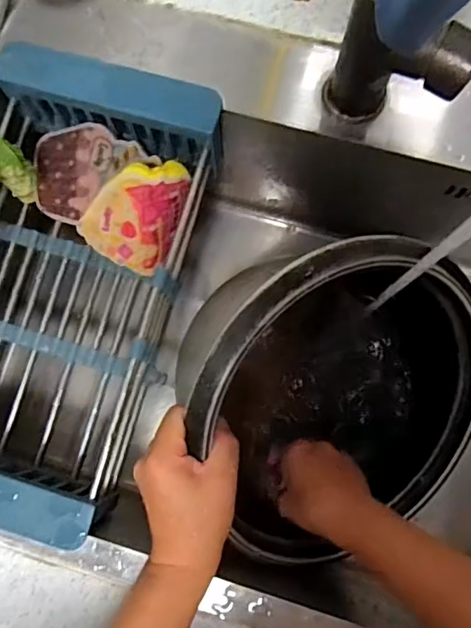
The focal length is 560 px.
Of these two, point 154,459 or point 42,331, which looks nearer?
point 154,459

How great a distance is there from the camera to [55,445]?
2.026 feet

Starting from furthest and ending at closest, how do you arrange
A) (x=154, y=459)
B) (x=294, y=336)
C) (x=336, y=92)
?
(x=294, y=336)
(x=336, y=92)
(x=154, y=459)

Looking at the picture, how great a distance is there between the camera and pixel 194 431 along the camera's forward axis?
0.38 m

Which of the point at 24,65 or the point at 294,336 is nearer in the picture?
the point at 24,65

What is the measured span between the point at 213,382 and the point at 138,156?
0.776ft

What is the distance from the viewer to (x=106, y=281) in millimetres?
515

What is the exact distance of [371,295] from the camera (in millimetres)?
539

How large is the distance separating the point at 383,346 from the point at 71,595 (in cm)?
34.8

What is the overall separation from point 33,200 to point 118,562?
1.093 ft

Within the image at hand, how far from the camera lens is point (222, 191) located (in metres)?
0.60

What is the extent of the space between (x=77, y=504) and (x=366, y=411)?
11.18 inches

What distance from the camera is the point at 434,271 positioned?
438 mm

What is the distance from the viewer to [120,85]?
1.537ft

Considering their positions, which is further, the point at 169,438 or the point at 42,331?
the point at 42,331

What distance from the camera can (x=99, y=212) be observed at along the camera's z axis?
1.567 ft

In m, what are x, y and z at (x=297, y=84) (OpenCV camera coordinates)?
(0.063, -0.236, 0.595)

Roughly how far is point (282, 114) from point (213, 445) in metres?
0.39

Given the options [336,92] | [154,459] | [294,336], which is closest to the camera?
[154,459]

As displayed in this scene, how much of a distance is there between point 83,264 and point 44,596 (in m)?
0.29

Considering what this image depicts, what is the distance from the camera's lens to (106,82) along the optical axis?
46.9 centimetres

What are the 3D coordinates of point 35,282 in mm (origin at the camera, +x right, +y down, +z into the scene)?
(-192, -30, 523)

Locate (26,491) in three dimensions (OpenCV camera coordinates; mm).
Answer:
(-159, 135, 407)
